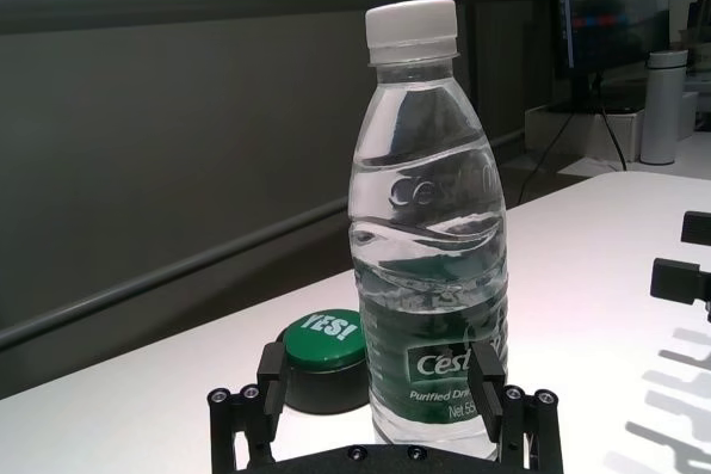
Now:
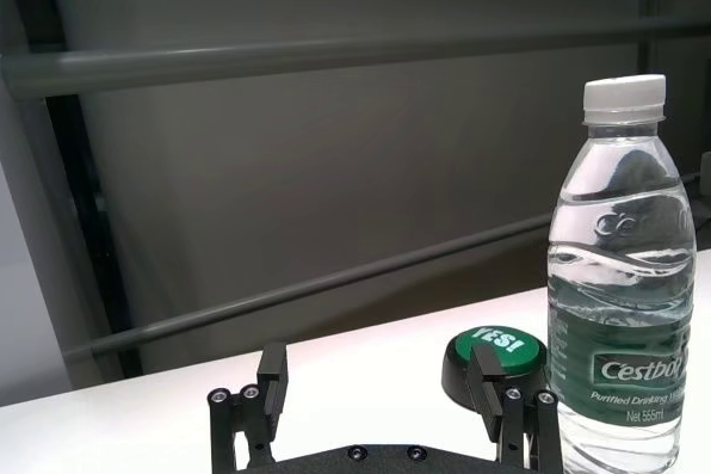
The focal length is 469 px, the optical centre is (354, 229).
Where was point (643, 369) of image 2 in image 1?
[461, 358]
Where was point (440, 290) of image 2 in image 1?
[298, 266]
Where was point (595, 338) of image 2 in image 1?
[407, 330]
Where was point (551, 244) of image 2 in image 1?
[351, 220]
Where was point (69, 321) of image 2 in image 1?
out of view
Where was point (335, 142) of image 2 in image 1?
[158, 115]
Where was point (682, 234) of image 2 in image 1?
[488, 195]
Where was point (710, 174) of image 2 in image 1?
[532, 129]
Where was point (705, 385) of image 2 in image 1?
[533, 338]
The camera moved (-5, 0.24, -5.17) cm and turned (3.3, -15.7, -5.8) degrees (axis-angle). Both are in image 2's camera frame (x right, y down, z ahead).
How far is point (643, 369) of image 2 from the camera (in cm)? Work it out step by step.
Same point in image 1: (461, 358)
Lens distortion: small
Without the rotation = (461, 358) rotated by (-3.3, 15.7, 5.8) degrees = (595, 422)
Disparity in y = 422 - 369 = 53 px
Pixels from centre = 422 - 229 = 193 px
Depth = (focal length × move down - pixels from centre × move ahead) / disparity = (469 × 0.24 - 193 × (-5.17)) / 53 = (112.56 - (-997.81)) / 53 = 1110.37 / 53 = 21.0 cm
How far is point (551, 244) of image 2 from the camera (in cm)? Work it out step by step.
Same point in image 1: (351, 220)
Lens distortion: small
Without the rotation = (351, 220) rotated by (-3.3, 15.7, 5.8) degrees = (482, 254)
Disparity in x = 482 - 551 = -69 px
Pixels from centre = 482 - 354 = 128 px
Depth = (focal length × move right - pixels from centre × move ahead) / disparity = (469 × (-5) - 128 × (-5.17)) / (-69) = (-2345 - (-661.76)) / (-69) = -1683.24 / (-69) = 24.4 cm
